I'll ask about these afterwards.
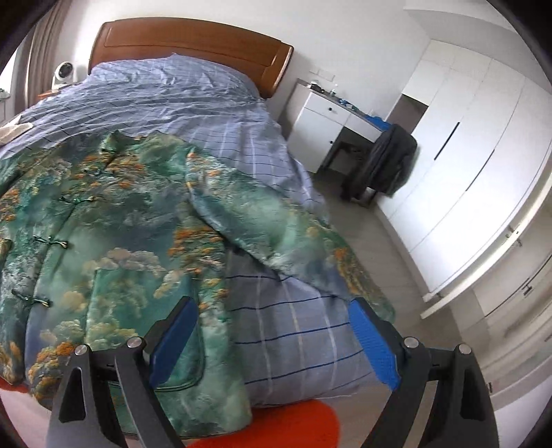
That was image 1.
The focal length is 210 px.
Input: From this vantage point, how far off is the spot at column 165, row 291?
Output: The spot at column 165, row 291 is at a depth of 208 millimetres.
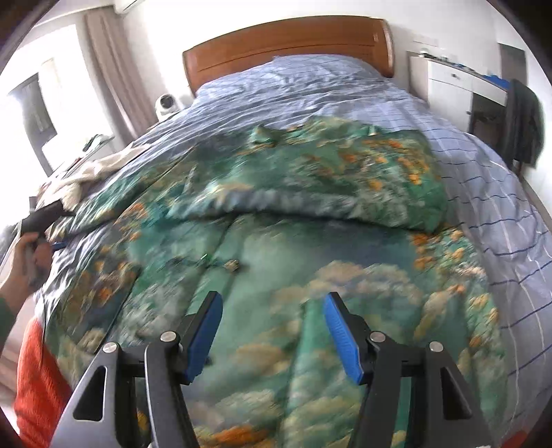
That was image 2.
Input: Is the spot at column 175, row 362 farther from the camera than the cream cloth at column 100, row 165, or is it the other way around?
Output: Seen from the camera, of the spot at column 175, row 362 and the cream cloth at column 100, row 165 the further one is the cream cloth at column 100, row 165.
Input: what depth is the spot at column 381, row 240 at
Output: Along the camera's viewing axis, the spot at column 381, row 240 is 176 millimetres out.
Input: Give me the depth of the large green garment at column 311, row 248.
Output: Seen from the camera, the large green garment at column 311, row 248 lies at a depth of 180 millimetres.
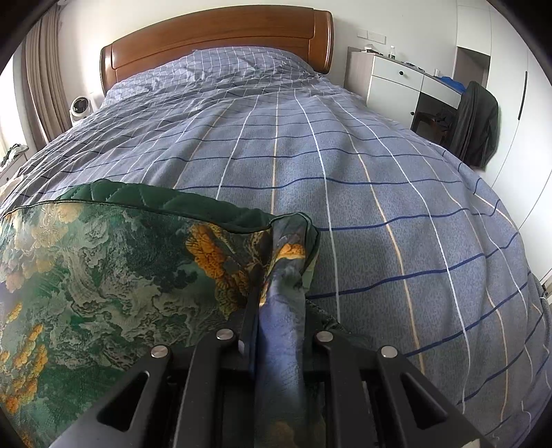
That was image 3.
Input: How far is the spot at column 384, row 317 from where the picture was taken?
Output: Relative to the camera, the spot at column 384, row 317 sits at a depth of 99 millimetres.
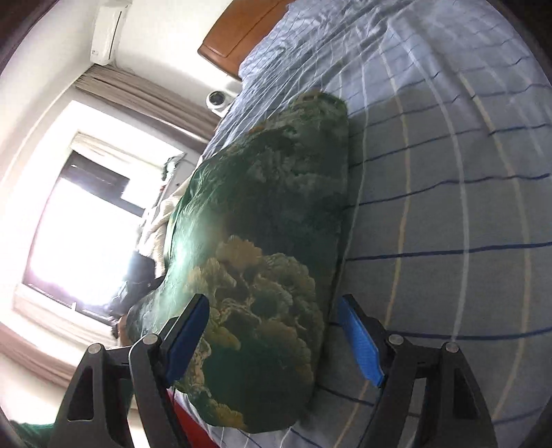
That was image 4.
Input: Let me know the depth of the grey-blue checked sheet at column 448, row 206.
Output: Looking through the camera, the grey-blue checked sheet at column 448, row 206 is about 87 millimetres away.
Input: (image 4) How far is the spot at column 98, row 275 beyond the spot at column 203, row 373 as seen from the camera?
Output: The distance from the camera to the spot at column 98, row 275 exceeds that to the spot at column 203, row 373 by 1816 millimetres.
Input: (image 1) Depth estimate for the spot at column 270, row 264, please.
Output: The depth of the spot at column 270, row 264 is 316 millimetres.
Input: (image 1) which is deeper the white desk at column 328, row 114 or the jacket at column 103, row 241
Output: Of the white desk at column 328, row 114 and the jacket at column 103, row 241, the one farther from the camera is the white desk.
